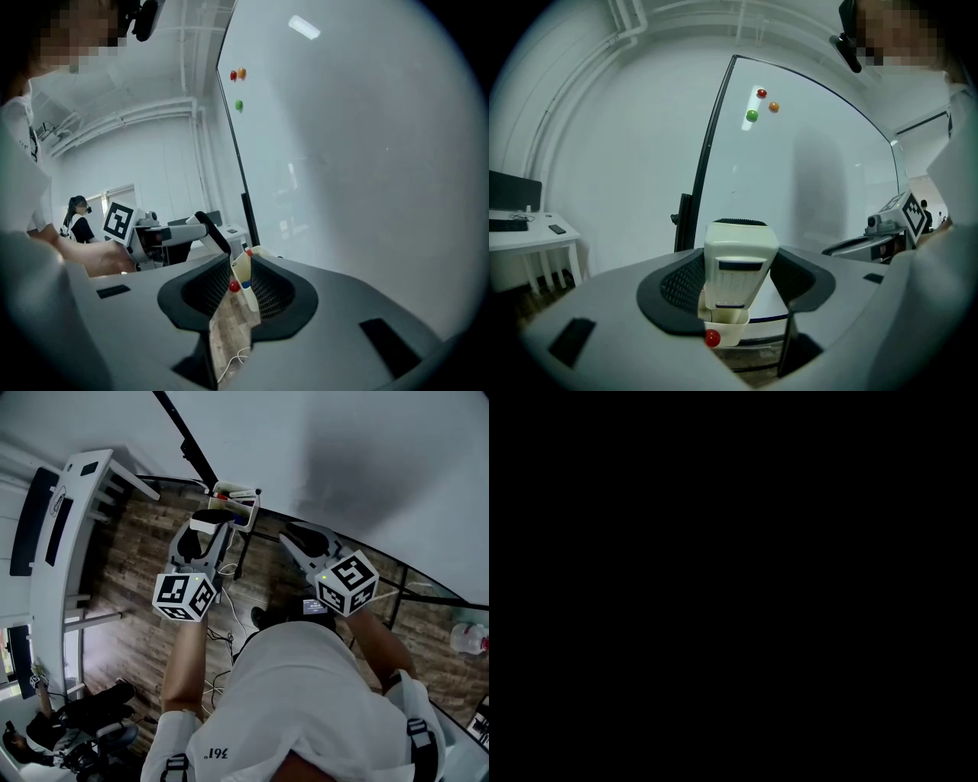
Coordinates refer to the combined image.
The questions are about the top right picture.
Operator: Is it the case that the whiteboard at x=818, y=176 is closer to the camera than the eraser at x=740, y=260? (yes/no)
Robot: no
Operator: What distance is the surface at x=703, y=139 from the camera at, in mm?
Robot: Maybe 250 millimetres.
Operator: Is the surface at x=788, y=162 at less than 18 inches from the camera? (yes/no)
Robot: yes
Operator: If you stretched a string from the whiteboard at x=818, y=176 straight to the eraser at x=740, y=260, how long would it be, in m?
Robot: approx 0.310 metres
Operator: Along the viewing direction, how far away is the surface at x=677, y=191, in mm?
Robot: That's 235 millimetres.
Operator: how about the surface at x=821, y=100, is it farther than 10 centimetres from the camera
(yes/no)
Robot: yes
